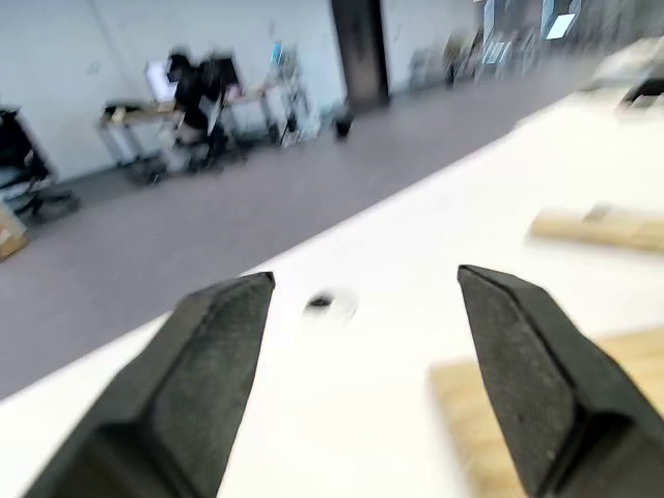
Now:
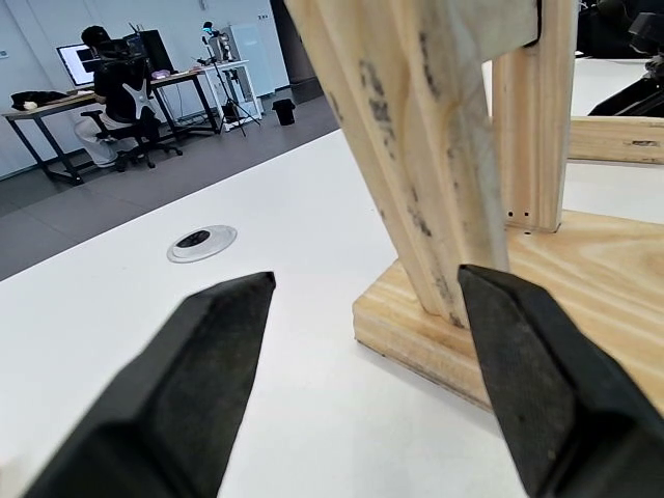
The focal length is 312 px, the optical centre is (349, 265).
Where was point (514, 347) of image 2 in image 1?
on the gripper
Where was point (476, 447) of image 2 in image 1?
out of view
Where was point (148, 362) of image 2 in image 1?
on the gripper
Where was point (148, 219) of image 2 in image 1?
hidden
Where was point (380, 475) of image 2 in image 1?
out of view
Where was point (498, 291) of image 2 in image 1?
on the gripper
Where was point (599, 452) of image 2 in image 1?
on the gripper
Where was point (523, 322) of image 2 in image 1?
on the gripper
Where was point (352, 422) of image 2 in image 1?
out of view
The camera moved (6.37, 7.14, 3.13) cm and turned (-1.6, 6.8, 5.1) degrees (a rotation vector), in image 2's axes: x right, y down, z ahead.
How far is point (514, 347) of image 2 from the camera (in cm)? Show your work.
Same point in image 1: it moves with the camera, so can't triangulate
Depth ~ 6.6 cm
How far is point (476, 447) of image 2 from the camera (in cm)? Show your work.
Same point in image 1: out of view, so can't triangulate
Depth ~ 13.1 cm
